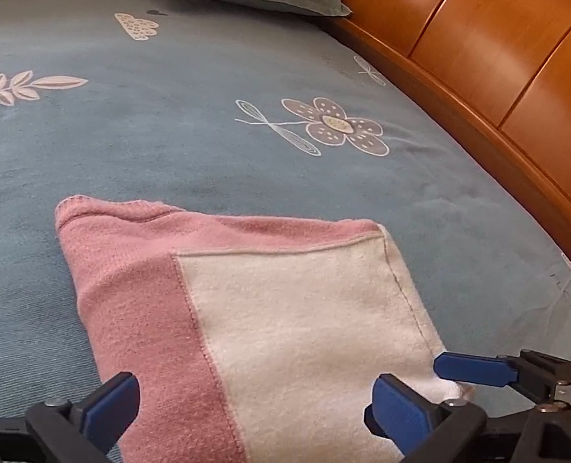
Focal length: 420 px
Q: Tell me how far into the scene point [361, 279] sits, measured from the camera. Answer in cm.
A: 30.3 centimetres
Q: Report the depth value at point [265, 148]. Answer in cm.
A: 46.2 centimetres
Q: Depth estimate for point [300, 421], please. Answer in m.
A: 0.197 metres
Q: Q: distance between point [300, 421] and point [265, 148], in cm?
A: 32.5 centimetres
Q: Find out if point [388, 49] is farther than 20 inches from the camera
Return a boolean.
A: true
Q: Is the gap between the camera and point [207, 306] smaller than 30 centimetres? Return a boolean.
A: true
